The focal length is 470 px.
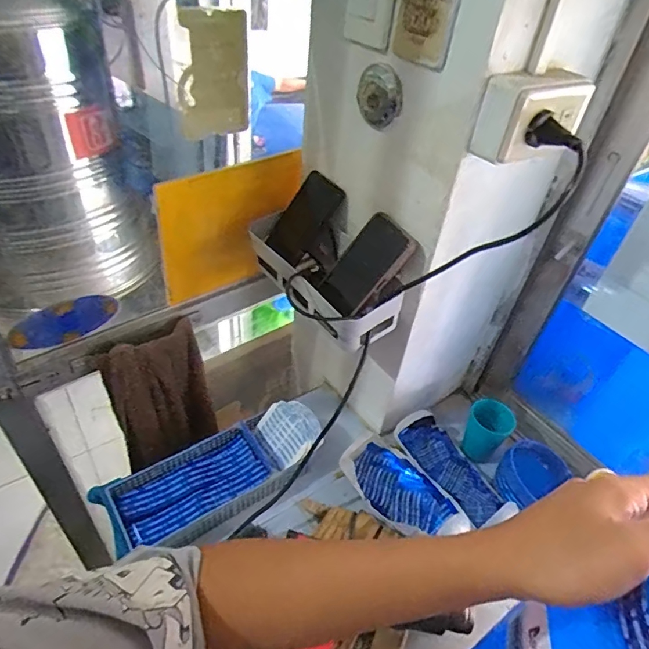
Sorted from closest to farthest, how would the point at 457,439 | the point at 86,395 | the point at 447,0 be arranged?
the point at 447,0 → the point at 86,395 → the point at 457,439

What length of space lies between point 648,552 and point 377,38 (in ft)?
1.73

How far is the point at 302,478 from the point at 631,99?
2.248 feet

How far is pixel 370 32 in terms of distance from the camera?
1.705 ft

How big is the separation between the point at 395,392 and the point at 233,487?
11.61 inches

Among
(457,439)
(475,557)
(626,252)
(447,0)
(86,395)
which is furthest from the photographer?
(457,439)

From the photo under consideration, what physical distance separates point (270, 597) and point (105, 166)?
4.798 ft

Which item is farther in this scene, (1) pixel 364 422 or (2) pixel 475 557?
(1) pixel 364 422

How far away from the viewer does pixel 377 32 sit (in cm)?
51.3

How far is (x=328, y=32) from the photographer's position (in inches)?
22.76

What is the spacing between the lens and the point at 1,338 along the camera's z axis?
0.59 meters

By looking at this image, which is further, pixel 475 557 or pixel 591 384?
pixel 591 384

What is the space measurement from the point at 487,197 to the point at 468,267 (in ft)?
0.34

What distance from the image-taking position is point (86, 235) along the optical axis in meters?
1.56

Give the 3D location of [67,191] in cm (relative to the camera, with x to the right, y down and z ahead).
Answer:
(-77.8, -40.3, 141.1)

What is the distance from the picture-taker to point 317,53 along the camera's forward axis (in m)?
0.61

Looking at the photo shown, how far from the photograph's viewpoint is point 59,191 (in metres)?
1.41

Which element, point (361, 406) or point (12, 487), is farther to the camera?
point (12, 487)

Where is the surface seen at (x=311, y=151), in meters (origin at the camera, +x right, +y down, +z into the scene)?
(-0.019, -0.256, 0.692)

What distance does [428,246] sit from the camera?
58.7 cm

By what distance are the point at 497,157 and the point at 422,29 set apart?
14.8 cm

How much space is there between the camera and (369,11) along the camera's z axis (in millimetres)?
509

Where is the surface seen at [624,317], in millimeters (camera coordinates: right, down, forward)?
(425, -9, 661)
